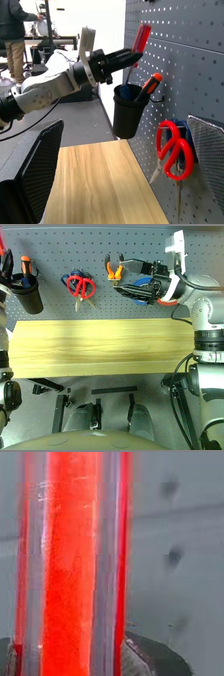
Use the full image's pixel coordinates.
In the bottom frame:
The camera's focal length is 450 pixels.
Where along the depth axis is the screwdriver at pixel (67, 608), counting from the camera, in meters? It's roughly 0.089 meters from the lens.
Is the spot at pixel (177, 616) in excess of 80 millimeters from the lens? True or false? True
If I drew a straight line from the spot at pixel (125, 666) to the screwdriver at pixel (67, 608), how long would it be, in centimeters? Around 1.8 centimeters, point to point.
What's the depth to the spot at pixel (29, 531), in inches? 3.7 inches from the camera.
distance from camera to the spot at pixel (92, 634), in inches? Maybe 3.6 inches.
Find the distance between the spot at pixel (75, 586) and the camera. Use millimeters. 90 millimeters, roughly.
